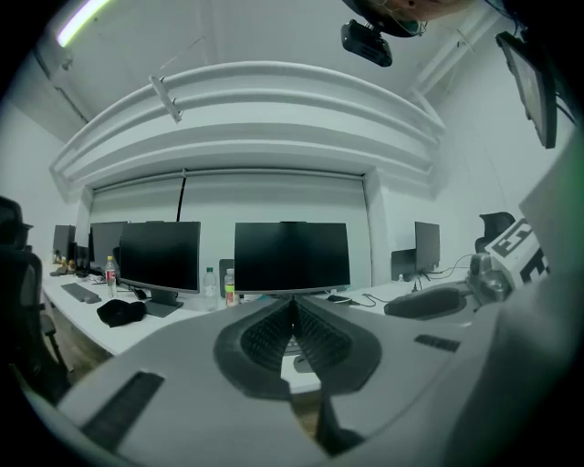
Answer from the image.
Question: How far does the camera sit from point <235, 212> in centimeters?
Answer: About 107.3cm.

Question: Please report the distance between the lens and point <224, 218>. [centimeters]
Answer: That's 105.0cm.

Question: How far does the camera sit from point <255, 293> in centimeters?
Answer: I'd say 55.0cm.

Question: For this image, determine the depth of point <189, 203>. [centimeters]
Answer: I'd estimate 102.3cm.

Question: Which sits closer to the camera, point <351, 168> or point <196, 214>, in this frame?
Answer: Point <196, 214> is closer to the camera.

